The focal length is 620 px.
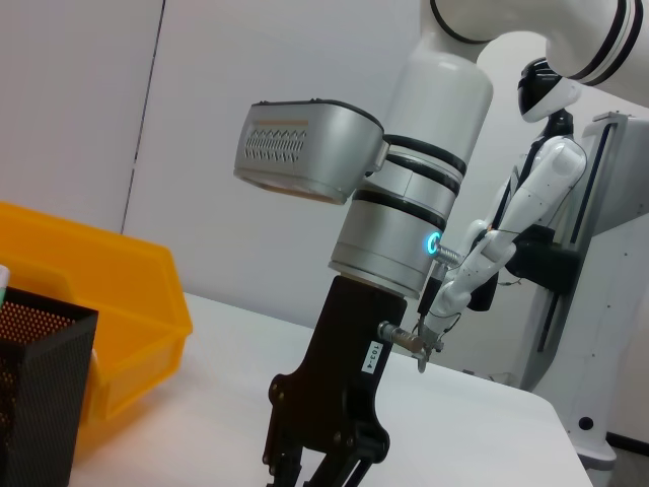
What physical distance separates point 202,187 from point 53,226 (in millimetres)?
318

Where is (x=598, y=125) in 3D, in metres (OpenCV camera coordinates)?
(0.859, -0.371, 1.911)

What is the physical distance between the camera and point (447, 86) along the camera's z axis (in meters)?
0.365

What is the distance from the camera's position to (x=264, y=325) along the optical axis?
2.491 ft

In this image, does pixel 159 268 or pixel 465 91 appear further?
pixel 159 268

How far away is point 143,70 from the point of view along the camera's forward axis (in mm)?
803

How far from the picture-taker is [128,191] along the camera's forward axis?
831 millimetres

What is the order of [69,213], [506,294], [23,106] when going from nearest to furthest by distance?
[23,106], [69,213], [506,294]

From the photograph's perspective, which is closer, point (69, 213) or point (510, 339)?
point (69, 213)

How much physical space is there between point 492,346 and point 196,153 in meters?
1.987

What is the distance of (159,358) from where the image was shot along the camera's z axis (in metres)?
0.465

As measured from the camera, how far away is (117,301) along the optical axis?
1.674 ft

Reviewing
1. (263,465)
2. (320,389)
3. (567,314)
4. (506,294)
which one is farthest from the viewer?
(506,294)

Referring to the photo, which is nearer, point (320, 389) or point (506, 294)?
point (320, 389)

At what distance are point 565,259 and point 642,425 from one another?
4.052 ft

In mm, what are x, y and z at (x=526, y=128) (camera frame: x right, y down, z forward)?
(808, -458, 2410)

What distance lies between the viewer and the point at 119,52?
2.529 ft

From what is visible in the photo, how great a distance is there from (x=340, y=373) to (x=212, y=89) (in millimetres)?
555

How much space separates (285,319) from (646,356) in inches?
90.20

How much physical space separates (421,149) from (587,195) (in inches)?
66.87

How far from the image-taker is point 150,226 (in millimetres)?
834

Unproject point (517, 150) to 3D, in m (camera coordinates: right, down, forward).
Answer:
(0.778, -0.374, 2.424)

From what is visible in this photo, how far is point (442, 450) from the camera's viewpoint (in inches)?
21.07
